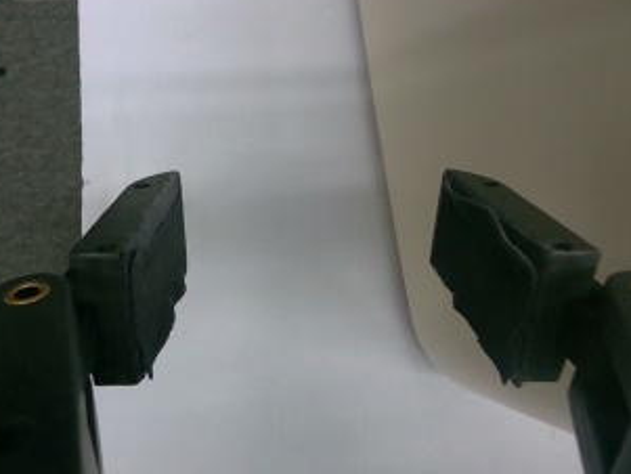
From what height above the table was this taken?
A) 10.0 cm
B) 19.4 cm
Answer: B)
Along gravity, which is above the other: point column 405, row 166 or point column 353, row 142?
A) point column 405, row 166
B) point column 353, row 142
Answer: A)
